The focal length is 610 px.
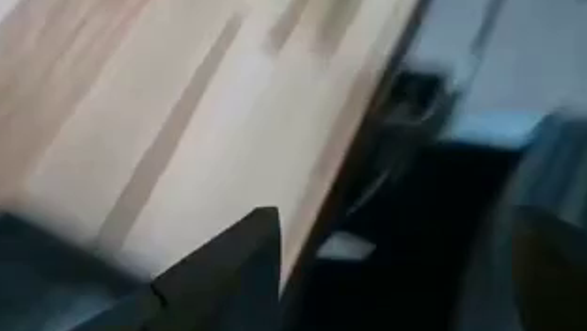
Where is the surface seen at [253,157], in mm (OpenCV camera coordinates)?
(-23, -6, 370)

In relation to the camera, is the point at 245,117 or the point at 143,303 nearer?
the point at 143,303

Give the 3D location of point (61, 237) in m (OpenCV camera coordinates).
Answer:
(-0.100, 0.031, 0.273)

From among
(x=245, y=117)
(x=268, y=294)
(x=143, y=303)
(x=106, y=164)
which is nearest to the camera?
(x=143, y=303)

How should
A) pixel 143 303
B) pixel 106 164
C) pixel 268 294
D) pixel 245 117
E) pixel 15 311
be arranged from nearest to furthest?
pixel 143 303
pixel 268 294
pixel 15 311
pixel 106 164
pixel 245 117

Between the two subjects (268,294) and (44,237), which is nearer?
(268,294)

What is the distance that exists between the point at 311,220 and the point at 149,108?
0.511ft

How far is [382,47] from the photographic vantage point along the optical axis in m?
0.461

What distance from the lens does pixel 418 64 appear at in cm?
46.8

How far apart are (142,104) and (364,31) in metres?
0.197

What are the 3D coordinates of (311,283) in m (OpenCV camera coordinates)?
(0.014, 0.084, 0.445)

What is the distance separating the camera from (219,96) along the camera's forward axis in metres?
0.344

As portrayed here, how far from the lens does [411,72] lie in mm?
465

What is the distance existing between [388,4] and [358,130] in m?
0.102

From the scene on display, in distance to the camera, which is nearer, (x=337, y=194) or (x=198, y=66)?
(x=198, y=66)

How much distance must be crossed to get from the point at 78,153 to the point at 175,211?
0.067 meters

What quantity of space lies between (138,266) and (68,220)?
0.047 meters

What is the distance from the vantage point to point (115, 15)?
0.288 meters

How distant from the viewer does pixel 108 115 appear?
0.961 feet

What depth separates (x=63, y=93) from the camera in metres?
0.274

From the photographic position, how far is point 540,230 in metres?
0.090

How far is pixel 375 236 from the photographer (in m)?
0.462

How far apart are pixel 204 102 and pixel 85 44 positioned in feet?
0.249
